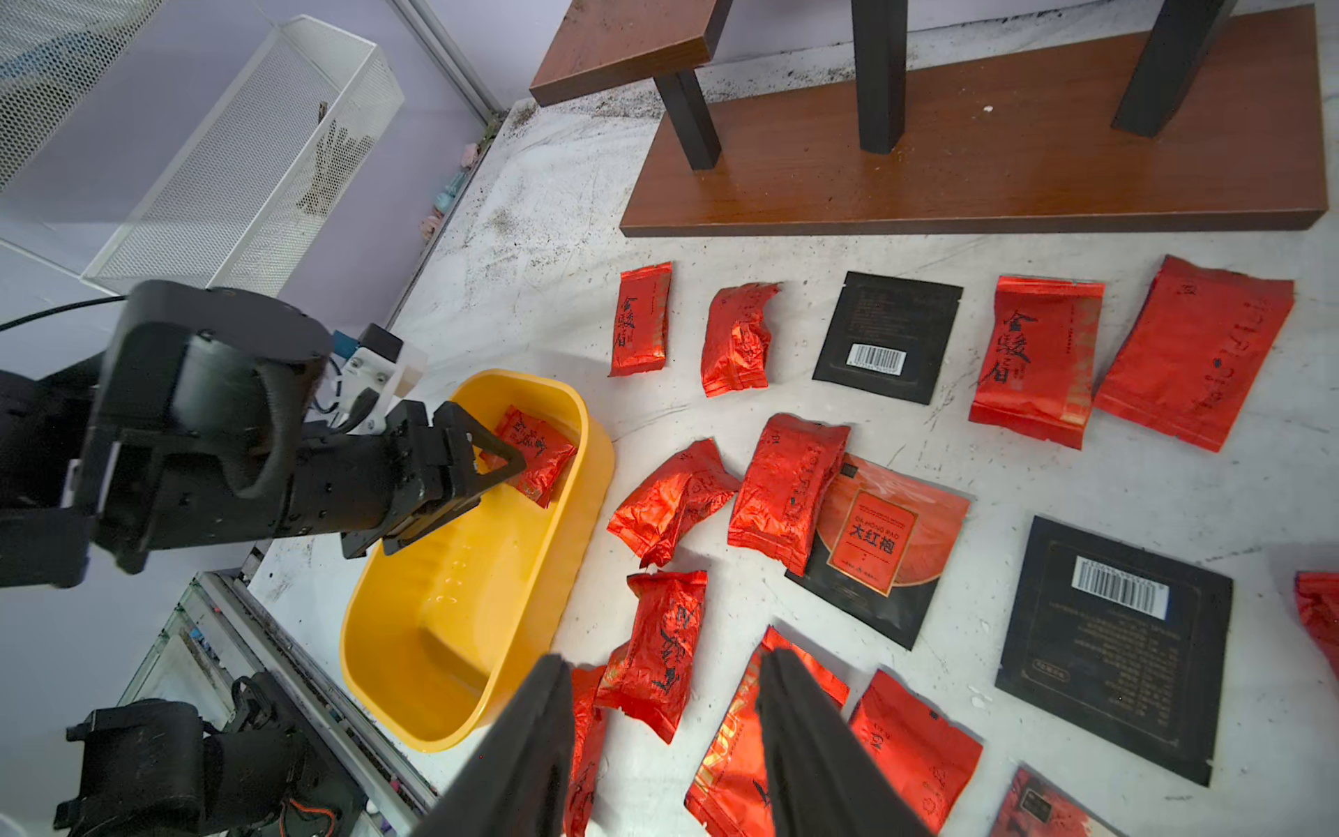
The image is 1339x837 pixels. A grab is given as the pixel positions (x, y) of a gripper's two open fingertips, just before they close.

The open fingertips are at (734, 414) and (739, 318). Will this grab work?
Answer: No

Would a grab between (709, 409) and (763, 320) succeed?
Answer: No

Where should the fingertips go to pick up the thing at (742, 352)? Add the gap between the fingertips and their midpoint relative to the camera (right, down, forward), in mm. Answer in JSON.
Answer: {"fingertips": [[697, 342], [787, 339]], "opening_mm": 75, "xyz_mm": [64, -51, 379]}

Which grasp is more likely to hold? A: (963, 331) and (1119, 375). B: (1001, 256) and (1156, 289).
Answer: A

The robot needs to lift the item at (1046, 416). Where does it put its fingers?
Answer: [[965, 351], [1111, 370]]

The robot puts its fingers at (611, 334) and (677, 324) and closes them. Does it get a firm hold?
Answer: Yes

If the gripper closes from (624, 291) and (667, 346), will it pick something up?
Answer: No

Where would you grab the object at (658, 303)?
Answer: [[610, 326], [681, 313]]

